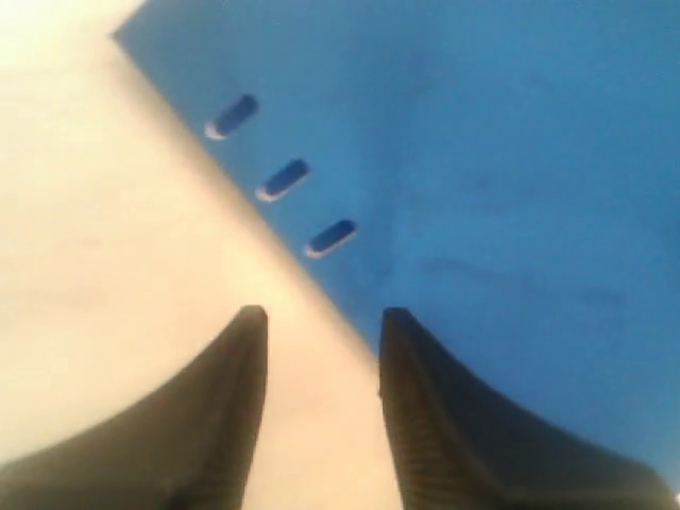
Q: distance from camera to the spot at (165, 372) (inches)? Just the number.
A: 5.7
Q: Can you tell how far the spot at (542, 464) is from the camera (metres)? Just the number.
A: 0.060
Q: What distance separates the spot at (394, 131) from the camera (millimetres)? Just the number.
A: 136
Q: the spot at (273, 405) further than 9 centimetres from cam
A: yes
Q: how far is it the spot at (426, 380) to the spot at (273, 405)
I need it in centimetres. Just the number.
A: 7.5
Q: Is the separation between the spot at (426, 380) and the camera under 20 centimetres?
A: yes
